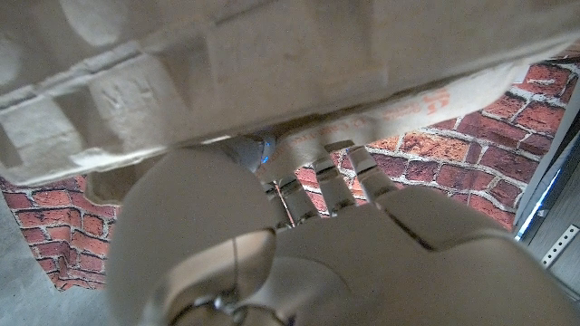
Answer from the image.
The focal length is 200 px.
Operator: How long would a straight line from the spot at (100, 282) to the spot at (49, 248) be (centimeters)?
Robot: 22.0 cm
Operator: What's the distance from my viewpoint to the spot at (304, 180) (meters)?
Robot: 0.599 m.
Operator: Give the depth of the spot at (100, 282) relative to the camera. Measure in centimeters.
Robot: 74.9 cm, roughly.
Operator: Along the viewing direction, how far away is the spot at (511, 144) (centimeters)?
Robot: Somewhere near 55.0 cm.
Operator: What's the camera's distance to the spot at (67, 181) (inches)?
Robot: Its depth is about 25.7 in.
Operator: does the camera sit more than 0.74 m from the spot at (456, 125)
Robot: no
